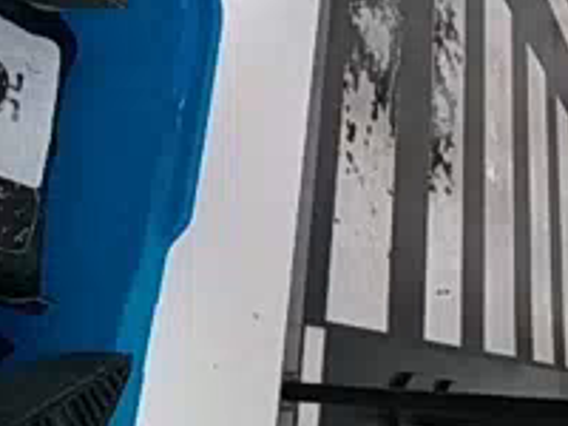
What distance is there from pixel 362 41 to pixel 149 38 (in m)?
1.965

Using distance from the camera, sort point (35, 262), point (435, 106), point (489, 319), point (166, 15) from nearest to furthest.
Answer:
point (35, 262)
point (166, 15)
point (435, 106)
point (489, 319)

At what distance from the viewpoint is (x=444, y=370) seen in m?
2.513

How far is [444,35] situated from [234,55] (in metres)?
2.644

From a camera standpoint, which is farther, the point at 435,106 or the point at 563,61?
the point at 563,61

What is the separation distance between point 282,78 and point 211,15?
176 millimetres

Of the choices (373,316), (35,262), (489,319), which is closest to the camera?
(35,262)

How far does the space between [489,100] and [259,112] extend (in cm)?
312.8

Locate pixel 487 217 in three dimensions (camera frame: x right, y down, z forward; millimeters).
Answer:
(1044, 22, 3081)

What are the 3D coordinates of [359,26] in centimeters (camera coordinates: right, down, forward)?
(26.7, -65.9, 213.1)

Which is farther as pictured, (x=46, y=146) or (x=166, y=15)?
(x=166, y=15)

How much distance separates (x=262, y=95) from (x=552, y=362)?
4013 mm

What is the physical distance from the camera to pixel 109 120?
0.270 meters

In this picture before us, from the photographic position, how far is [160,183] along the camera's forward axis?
0.254m

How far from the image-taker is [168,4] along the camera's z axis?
27.1 centimetres

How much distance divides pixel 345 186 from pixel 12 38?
1.749 m

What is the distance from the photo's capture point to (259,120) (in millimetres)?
419

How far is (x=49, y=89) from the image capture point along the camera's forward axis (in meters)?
0.252

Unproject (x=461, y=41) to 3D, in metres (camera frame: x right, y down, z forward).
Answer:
(0.892, -0.865, 2.979)

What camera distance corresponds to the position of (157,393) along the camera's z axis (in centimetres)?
33.4

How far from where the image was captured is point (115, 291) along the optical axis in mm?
244

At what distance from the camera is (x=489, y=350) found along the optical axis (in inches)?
116.28

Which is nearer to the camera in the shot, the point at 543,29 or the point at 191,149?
the point at 191,149
